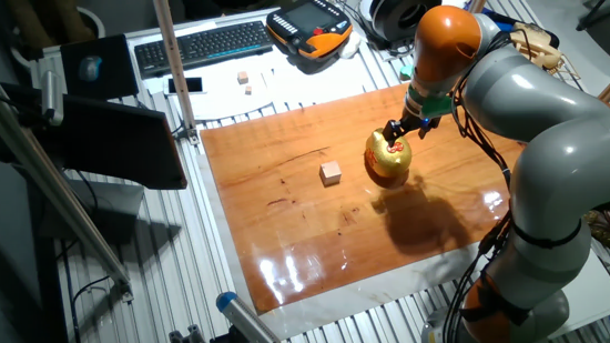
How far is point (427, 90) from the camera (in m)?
1.089
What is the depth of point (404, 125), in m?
1.245
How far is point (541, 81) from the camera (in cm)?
81.9
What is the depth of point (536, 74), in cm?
82.6
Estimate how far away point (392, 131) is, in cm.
124.6
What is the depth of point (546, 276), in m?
0.853
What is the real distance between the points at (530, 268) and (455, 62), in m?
0.416
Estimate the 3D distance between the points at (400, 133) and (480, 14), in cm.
34.8
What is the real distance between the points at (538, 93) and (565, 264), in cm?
28.2
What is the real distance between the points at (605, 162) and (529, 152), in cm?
9.9
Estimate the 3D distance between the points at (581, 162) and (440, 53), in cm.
38.3
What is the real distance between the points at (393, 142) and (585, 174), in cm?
64.8
